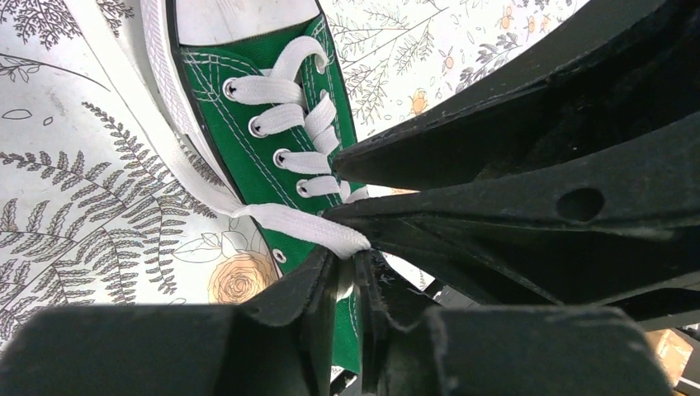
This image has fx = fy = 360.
> Please report the distance between the lens and the surface at 540,46.
4 inches
> What is the direct line distance between the surface at 325,60 and the surface at 264,276?
[A] 5 inches
[B] 11 inches
[A]
> how far is the surface at 347,168 from the surface at 669,73 in real life
[A] 2 inches
[B] 4 inches
[B]
> What's the as-the-crow-flies distance from the surface at 567,127 to the surface at 389,222?
[A] 5 inches
[B] 10 inches
[C] 2 inches
[C]
> The surface at 567,127 nearer to the lens than the surface at 264,276?
[A] Yes
[B] No
[A]
